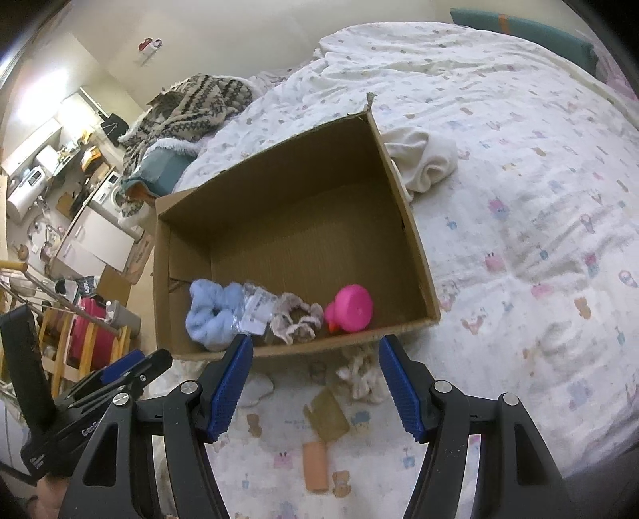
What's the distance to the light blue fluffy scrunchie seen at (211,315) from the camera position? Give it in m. 0.271
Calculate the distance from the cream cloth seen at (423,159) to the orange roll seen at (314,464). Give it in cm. 34.7
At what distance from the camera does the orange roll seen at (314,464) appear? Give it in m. 0.181
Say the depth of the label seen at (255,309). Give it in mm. 279
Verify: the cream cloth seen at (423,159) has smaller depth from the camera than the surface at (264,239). Yes
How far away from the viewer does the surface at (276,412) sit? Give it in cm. 23.4
